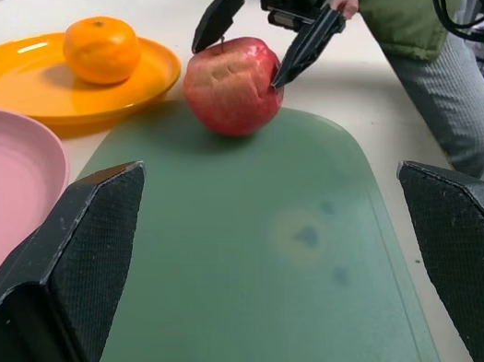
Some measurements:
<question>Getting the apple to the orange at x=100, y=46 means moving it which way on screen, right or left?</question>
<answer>left</answer>
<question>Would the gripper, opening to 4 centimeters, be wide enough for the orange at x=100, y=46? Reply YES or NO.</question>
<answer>NO</answer>
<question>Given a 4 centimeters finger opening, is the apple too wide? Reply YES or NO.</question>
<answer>YES</answer>
